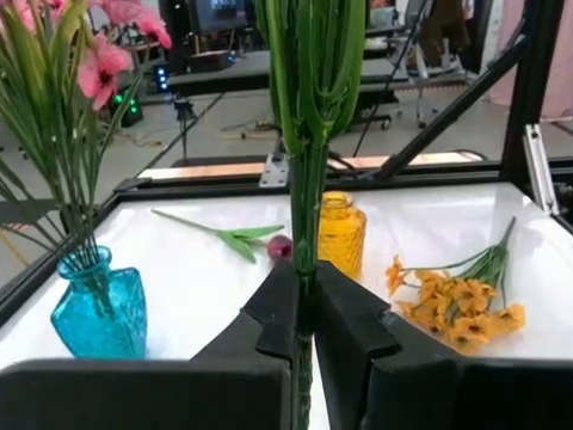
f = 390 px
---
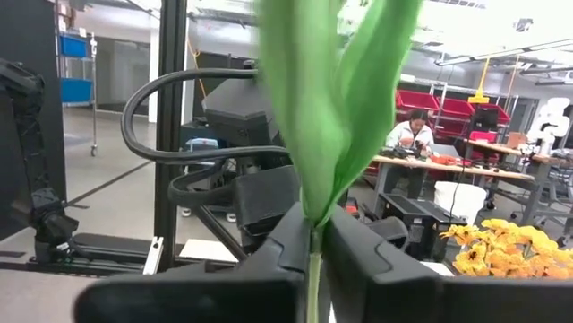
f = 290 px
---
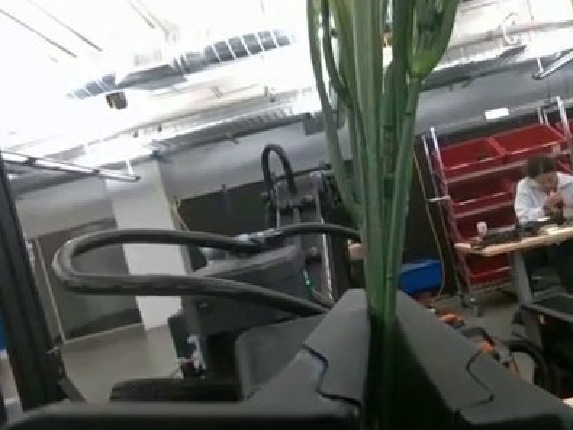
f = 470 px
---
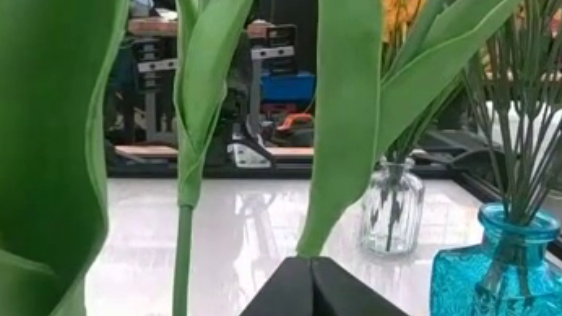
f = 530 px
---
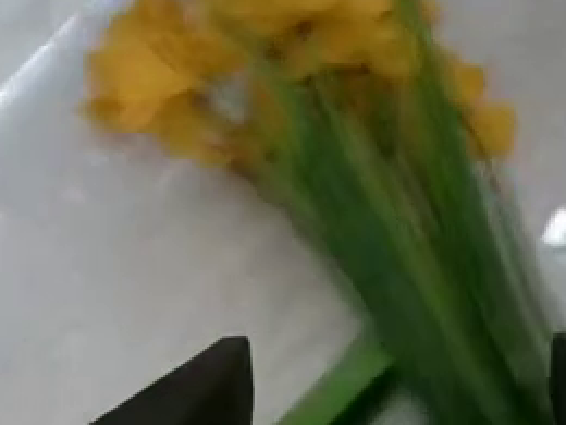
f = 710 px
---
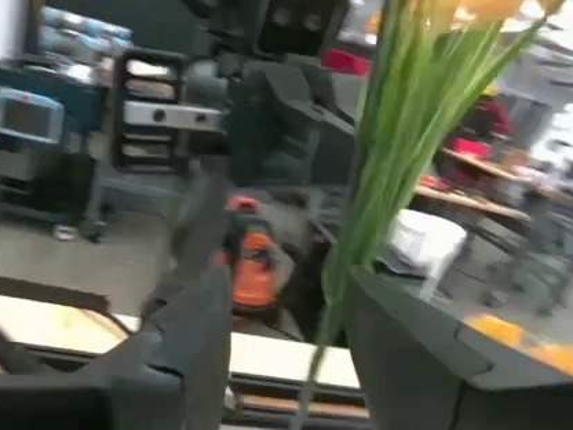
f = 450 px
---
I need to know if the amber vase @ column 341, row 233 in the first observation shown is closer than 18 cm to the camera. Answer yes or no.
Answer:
no
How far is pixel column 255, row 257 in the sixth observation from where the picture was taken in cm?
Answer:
201.4
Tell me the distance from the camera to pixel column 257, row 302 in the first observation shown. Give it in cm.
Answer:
7.9
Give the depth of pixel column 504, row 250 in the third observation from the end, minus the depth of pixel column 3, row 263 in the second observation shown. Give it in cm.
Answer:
-29.5
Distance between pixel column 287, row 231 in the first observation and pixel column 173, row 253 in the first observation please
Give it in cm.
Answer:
17.6
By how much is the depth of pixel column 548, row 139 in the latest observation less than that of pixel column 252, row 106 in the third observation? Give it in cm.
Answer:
132.7
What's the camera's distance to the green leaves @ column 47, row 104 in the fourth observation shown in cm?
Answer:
7.3
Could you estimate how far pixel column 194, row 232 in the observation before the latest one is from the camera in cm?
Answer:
19.6
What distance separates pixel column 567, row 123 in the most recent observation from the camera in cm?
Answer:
320.7
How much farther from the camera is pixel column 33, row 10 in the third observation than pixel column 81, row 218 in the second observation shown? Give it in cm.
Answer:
77.4
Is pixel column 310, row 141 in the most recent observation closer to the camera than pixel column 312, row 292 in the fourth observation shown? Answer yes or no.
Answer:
no
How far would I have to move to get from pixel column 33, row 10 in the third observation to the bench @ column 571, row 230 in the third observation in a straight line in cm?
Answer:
370.3
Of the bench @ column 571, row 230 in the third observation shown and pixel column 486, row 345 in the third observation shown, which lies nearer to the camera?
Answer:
pixel column 486, row 345 in the third observation shown
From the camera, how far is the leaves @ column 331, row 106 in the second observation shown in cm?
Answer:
8.1
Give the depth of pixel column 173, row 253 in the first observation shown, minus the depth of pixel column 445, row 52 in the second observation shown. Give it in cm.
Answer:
-373.4
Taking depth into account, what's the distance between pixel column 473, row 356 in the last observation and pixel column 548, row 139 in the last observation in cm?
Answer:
372.9
